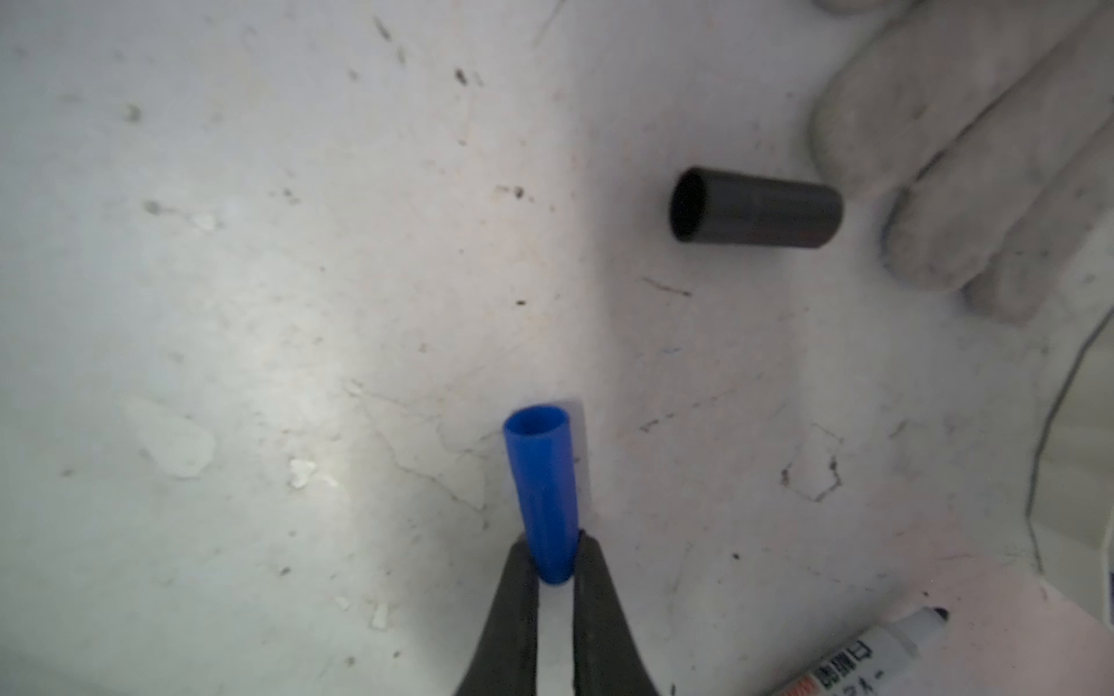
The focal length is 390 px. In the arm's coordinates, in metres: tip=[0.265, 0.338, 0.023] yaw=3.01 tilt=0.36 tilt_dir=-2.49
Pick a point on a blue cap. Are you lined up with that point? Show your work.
Blue cap: pixel (543, 476)
Going straight down, the gripper lands at: (546, 560)
Offset right in the image ≈ -0.004 m
Offset up in the image ≈ 0.028 m
Image right, in the arm's axes = (cos(yaw), sin(yaw)) = (cos(3.01), sin(3.01)) = (-0.991, 0.131)
Image up, in the arm's axes = (-sin(yaw), cos(yaw)) = (-0.131, -0.991)
Move = offset right * image right + offset up * image up = -0.004 * (-0.991, 0.131) + 0.028 * (-0.131, -0.991) = (0.000, -0.028) m
Target = tip + move = (0.265, 0.338) + (0.000, -0.028) = (0.265, 0.310) m
Distance to move = sqrt(0.000^2 + (-0.028)^2) = 0.028 m
Lined up (within 0.02 m)? 0.028 >= 0.02, so no
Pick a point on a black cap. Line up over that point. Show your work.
Black cap: pixel (756, 206)
Going straight down, the gripper lands at: (546, 560)
Offset right in the image ≈ 0.038 m
Offset up in the image ≈ 0.077 m
Image right, in the arm's axes = (cos(yaw), sin(yaw)) = (cos(3.01), sin(3.01)) = (-0.991, 0.131)
Image up, in the arm's axes = (-sin(yaw), cos(yaw)) = (-0.131, -0.991)
Move = offset right * image right + offset up * image up = 0.038 * (-0.991, 0.131) + 0.077 * (-0.131, -0.991) = (-0.048, -0.071) m
Target = tip + move = (0.265, 0.338) + (-0.048, -0.071) = (0.217, 0.267) m
Distance to move = sqrt((-0.048)^2 + (-0.071)^2) = 0.086 m
Lined up before moving (within 0.02 m)? 0.086 >= 0.02, so no
